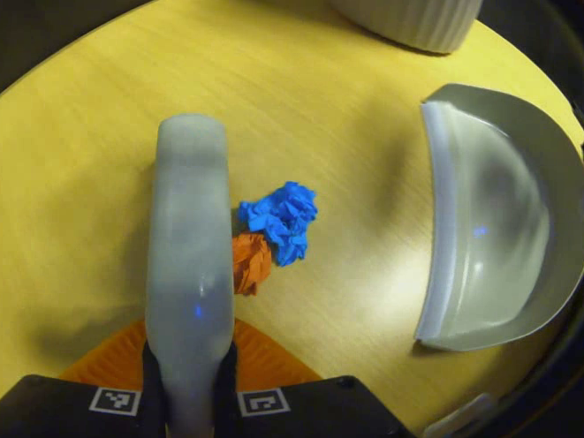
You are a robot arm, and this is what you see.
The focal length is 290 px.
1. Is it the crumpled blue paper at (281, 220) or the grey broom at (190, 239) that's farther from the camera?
I'd go with the crumpled blue paper.
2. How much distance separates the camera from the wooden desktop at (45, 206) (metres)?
The depth is 0.142 metres.
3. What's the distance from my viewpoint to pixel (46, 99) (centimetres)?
Roughly 16.2 centimetres.
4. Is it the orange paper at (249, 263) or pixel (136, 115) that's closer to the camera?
The nearer one is the orange paper at (249, 263).
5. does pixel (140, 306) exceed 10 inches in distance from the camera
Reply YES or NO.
NO
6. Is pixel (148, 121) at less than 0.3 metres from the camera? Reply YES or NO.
YES
